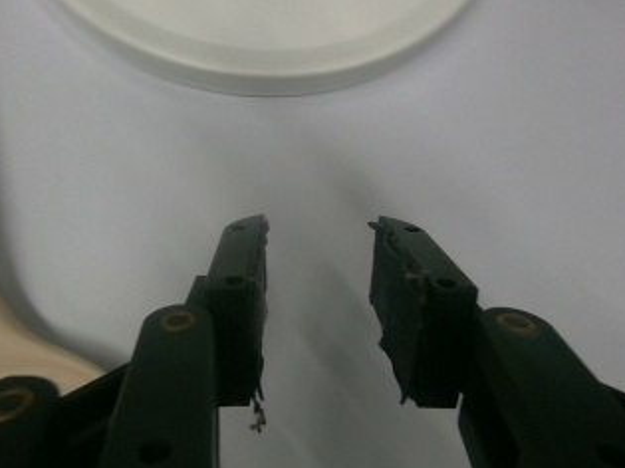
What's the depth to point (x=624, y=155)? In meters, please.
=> 0.187m
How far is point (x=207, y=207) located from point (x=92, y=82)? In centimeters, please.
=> 6.6cm
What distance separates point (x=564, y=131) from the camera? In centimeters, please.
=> 18.5cm
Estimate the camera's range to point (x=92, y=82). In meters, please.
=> 0.156m
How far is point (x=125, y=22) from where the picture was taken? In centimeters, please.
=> 15.5cm
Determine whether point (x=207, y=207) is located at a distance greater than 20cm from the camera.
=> No
